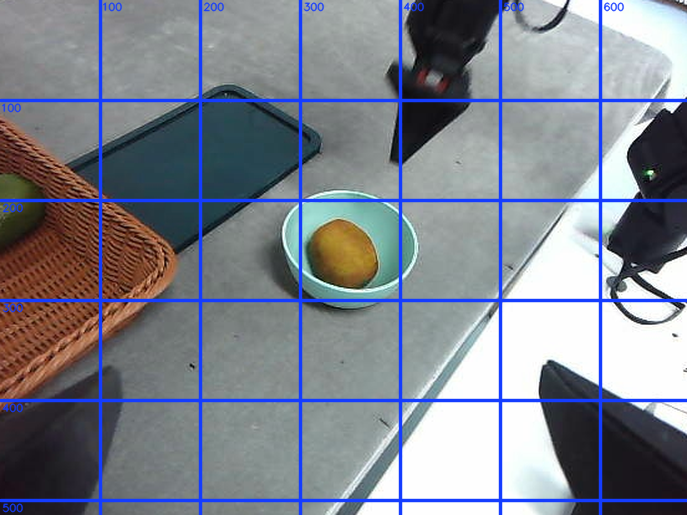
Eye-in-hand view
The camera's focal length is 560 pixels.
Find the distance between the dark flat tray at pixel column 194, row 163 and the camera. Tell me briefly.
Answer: About 0.604 m from the camera.
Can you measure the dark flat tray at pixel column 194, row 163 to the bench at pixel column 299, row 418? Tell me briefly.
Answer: That's roughly 0.308 m.
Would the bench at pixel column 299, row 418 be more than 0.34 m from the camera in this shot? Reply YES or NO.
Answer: YES
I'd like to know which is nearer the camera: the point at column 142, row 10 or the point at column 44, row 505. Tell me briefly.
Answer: The point at column 44, row 505 is closer to the camera.
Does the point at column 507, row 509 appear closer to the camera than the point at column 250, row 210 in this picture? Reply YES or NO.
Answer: YES
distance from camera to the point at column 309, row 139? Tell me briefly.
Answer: It's about 0.653 m away.
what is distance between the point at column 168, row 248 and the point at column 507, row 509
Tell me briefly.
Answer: Just about 0.317 m.
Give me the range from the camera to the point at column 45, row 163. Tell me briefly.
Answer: I'd say 0.491 m.
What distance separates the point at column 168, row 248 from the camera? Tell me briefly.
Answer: The depth is 0.444 m.
